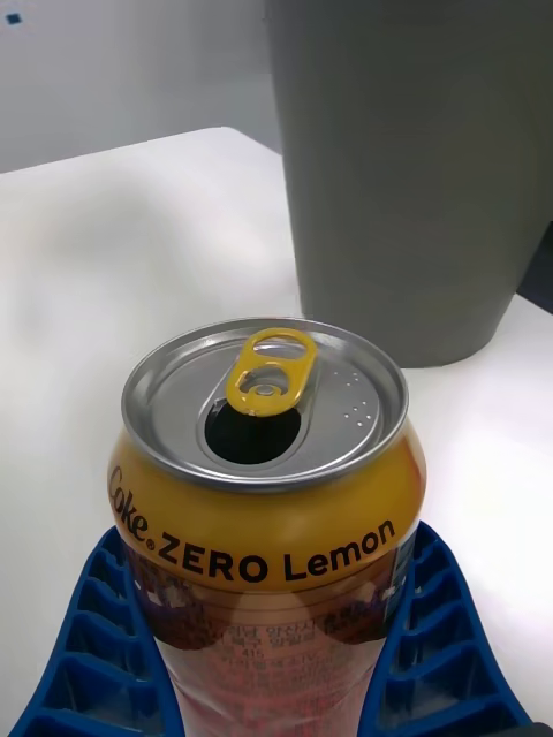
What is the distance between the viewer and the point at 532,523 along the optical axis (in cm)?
24.1

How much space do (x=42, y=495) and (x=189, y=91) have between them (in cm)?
149.6

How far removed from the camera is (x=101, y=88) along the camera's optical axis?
4.215ft

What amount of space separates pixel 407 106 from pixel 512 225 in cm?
9.3

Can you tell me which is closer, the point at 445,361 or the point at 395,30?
the point at 395,30

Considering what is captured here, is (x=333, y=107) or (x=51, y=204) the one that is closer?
(x=333, y=107)

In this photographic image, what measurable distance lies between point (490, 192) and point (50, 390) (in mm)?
310

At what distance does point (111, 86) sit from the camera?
51.03 inches

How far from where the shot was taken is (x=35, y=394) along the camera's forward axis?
0.327 m

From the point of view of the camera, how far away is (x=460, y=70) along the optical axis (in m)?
0.188

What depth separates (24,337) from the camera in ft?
1.229

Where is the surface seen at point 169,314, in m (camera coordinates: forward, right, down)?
(0.398, -0.089, -0.050)

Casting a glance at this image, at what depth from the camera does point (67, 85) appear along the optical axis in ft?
4.081

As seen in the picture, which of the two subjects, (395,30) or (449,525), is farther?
(449,525)

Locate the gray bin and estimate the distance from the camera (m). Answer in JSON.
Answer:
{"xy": [414, 173], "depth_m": 0.227}

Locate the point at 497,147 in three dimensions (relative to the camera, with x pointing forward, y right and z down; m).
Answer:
(0.212, 0.107, -0.107)

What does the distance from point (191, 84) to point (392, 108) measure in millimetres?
1451

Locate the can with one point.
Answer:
(266, 507)

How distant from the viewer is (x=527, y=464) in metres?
0.267
